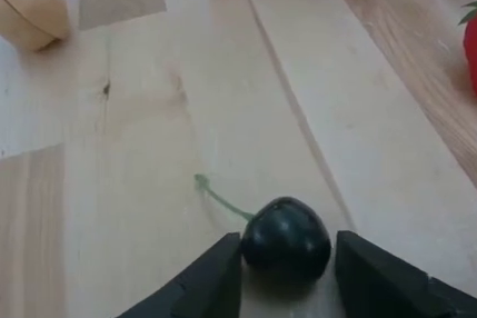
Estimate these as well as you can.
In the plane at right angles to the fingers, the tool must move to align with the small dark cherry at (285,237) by 2mm left and 9mm up.
